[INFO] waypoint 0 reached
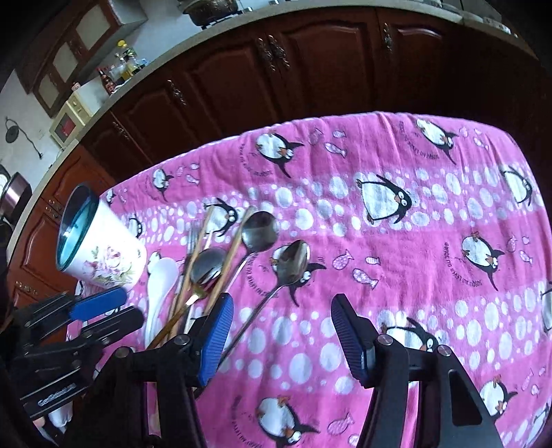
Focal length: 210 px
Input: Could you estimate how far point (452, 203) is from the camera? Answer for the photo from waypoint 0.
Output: Approximately 16.1 cm
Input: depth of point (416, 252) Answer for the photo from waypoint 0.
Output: Approximately 16.3 cm
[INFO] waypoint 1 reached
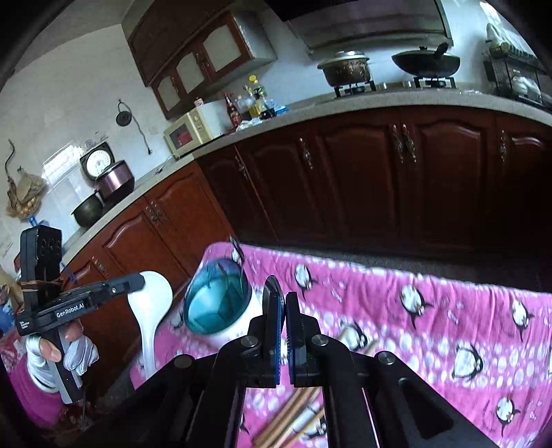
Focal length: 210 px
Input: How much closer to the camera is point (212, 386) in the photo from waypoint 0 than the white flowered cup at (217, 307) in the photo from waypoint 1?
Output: 18.5 cm
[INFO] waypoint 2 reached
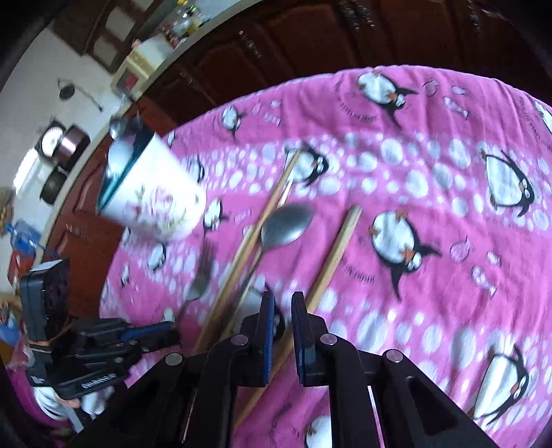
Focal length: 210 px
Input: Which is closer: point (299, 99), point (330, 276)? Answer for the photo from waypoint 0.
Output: Point (330, 276)
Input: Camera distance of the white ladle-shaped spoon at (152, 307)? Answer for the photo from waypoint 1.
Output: Approximately 20.2 cm
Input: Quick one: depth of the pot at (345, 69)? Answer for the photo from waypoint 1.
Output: Approximately 64.0 cm
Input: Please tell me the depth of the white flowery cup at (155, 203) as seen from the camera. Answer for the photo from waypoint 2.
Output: Approximately 19.9 cm
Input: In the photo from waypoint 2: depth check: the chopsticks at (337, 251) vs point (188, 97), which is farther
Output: Point (188, 97)
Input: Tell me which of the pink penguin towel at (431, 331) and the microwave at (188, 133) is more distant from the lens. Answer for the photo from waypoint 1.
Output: The microwave
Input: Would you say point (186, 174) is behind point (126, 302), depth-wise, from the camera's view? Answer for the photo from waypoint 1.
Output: Yep
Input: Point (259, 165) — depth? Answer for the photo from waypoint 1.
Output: Approximately 104.4 cm
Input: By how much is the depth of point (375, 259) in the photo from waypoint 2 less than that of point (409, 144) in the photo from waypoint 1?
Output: 47.5 cm
